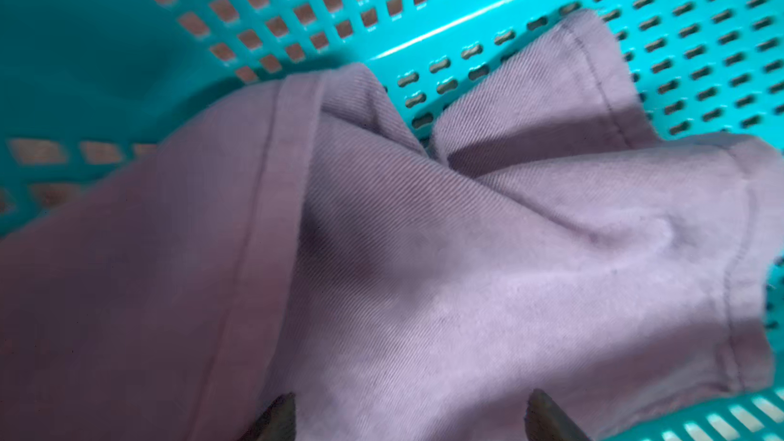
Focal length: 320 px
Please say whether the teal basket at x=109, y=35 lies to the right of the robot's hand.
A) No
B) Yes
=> A) No
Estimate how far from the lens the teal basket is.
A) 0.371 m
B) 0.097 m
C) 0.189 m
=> B) 0.097 m
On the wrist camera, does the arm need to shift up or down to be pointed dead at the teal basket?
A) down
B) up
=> B) up
